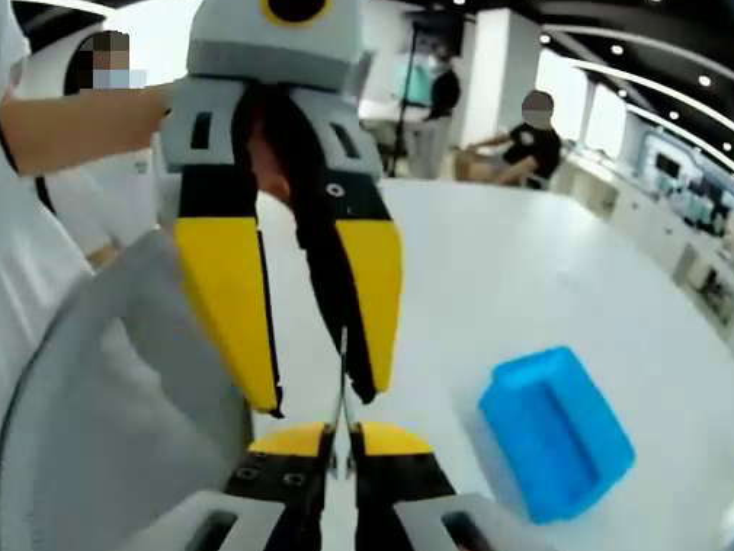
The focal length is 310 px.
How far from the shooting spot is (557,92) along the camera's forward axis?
3531 mm

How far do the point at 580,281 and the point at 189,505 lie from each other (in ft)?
2.22

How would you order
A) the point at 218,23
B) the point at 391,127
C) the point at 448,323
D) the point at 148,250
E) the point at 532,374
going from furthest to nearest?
1. the point at 391,127
2. the point at 448,323
3. the point at 532,374
4. the point at 148,250
5. the point at 218,23

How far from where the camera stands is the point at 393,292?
100 millimetres

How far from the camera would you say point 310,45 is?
0.10 metres

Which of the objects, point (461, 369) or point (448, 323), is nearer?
point (461, 369)

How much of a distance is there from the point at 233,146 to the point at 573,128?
19.021 ft

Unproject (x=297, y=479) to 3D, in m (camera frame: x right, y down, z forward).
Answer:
(-0.017, 0.052, 0.065)

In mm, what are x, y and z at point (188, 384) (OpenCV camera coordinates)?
(-164, 103, 239)

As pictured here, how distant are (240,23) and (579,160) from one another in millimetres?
3577

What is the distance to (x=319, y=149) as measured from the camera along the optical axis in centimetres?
10.6

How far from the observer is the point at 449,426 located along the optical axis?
0.27m

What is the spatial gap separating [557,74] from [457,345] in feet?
17.15

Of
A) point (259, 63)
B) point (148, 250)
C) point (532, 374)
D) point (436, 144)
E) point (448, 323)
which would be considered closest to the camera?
point (259, 63)

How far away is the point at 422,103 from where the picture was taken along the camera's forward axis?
1643 mm

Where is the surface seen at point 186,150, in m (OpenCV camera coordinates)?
(-0.057, -0.040, 0.080)

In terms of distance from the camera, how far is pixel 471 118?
358.9cm

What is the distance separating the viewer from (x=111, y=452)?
0.441 feet

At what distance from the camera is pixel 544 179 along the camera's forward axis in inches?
68.65

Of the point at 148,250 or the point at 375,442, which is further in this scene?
the point at 148,250

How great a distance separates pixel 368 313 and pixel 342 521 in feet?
0.68

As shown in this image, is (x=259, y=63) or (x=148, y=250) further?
(x=148, y=250)

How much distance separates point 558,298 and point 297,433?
52.0 cm
